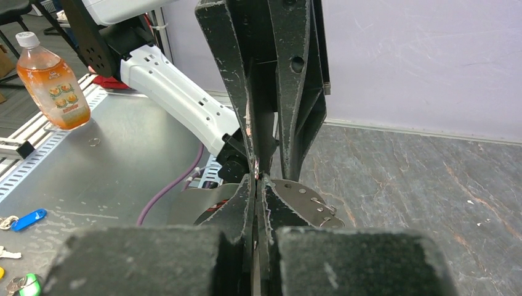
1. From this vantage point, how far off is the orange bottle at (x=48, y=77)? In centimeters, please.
51.4 centimeters
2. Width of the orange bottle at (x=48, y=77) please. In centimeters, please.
8.8 centimeters
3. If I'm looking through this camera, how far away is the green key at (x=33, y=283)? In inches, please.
14.6 inches
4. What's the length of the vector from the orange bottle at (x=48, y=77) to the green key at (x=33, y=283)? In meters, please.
0.371 meters
